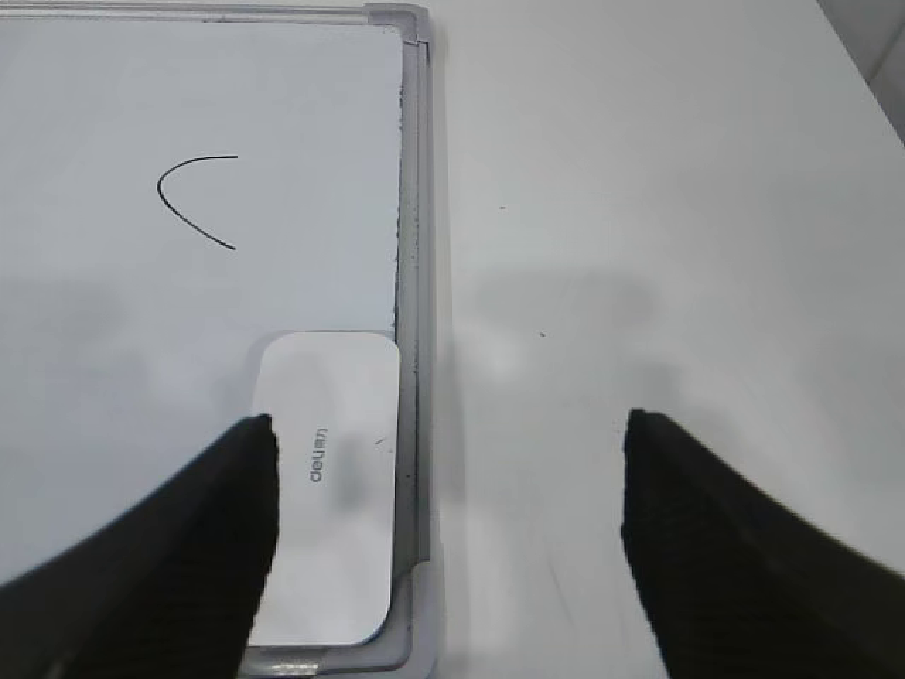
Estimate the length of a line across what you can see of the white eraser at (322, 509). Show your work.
Actual span ≈ 14.6 cm
Opposite edges: (319, 649), (327, 333)
Span in the image = √((327 - 319)² + (649 - 333)²) = 316 px
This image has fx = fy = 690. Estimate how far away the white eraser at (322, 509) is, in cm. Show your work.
Depth = focal length · actual span / span in the image = 690 · 14.6 / 316 = 31.9 cm
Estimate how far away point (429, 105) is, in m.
0.481
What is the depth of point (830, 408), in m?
0.368
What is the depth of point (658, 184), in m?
0.455
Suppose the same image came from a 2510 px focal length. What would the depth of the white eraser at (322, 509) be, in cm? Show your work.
Depth = focal length · actual span / span in the image = 2510 · 14.6 / 316 = 116.0 cm
